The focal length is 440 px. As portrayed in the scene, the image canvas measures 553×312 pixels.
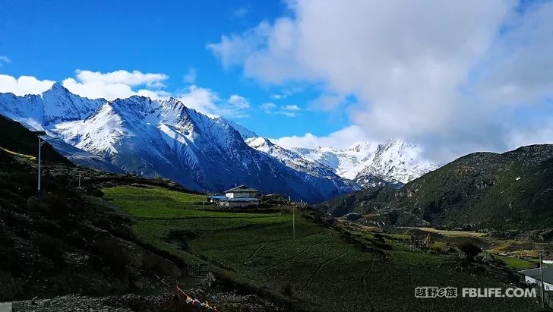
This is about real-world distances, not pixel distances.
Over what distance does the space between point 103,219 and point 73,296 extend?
2897 centimetres

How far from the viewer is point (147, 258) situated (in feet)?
131

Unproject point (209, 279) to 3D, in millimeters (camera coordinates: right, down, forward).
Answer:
(-6314, 11629, 41781)

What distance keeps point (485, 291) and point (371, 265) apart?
1579 cm

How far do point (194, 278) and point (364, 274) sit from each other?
1129 inches

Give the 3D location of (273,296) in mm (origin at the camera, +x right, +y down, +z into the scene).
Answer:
(-256, 13515, 42781)

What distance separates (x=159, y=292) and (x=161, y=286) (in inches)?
94.3

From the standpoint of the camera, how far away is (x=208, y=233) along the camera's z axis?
257 ft

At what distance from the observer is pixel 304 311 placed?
4144 cm

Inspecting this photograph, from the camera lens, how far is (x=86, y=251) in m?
32.9

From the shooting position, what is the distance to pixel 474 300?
5575 cm

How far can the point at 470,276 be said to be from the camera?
228ft

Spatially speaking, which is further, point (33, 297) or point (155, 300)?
point (155, 300)

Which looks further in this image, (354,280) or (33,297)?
(354,280)

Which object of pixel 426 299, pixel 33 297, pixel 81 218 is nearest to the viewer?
pixel 33 297

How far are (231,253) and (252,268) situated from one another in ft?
23.2

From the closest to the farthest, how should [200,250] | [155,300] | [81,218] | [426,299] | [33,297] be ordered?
[33,297] < [155,300] < [81,218] < [426,299] < [200,250]

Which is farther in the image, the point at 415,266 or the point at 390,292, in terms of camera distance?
the point at 415,266

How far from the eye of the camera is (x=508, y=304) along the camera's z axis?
56906mm

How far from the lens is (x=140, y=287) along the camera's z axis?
33.1 meters

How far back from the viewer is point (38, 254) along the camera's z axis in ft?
92.7

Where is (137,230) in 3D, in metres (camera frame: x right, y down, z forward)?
(-20.97, 11.20, 66.94)

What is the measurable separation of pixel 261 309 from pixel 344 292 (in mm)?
20214
